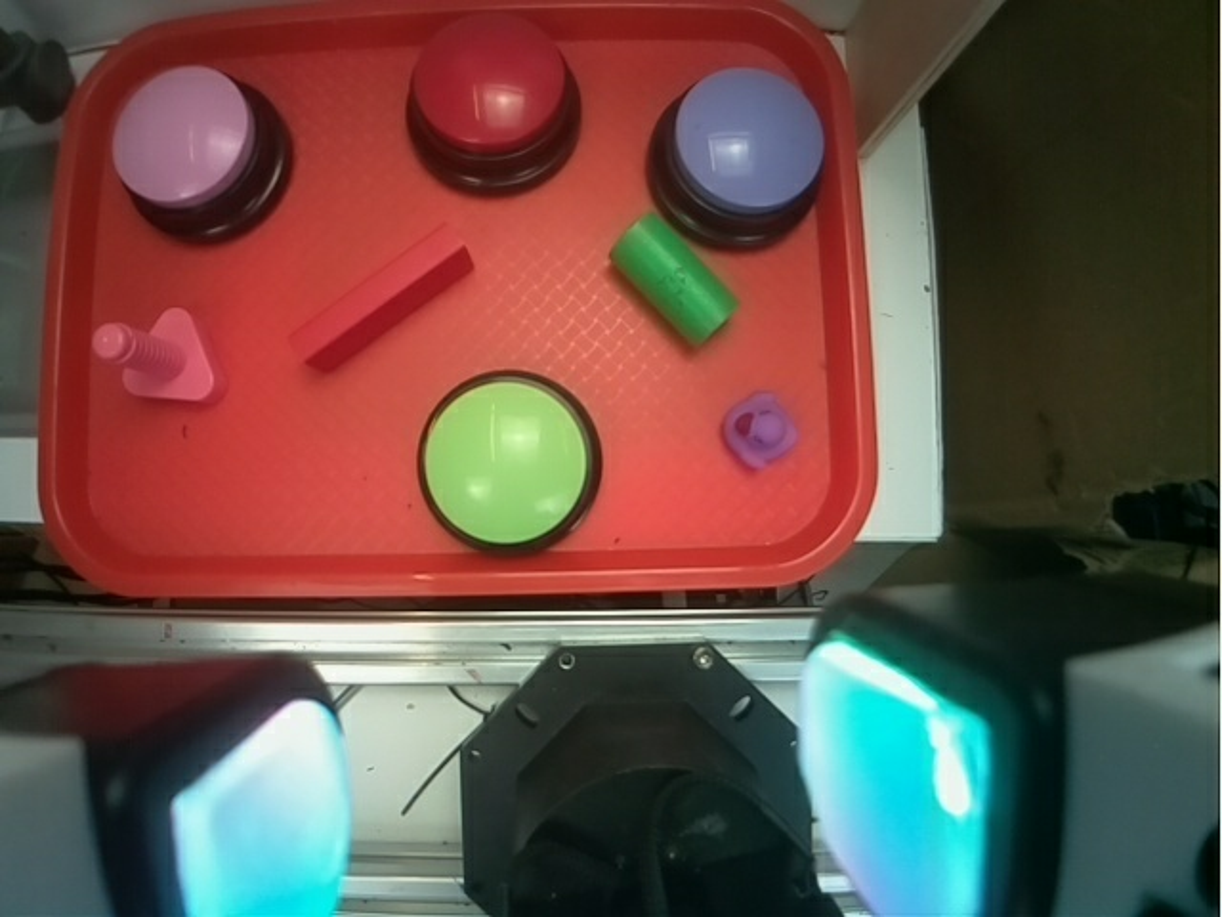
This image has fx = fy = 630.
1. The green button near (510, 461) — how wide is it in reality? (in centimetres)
7.9
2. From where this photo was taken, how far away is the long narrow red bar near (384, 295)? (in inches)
11.1
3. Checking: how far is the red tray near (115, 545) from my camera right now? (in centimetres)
29.4
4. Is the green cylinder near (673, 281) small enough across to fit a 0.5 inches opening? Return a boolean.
false
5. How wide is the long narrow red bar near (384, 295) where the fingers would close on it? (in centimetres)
2.4
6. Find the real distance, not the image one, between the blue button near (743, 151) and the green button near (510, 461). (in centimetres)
17.6
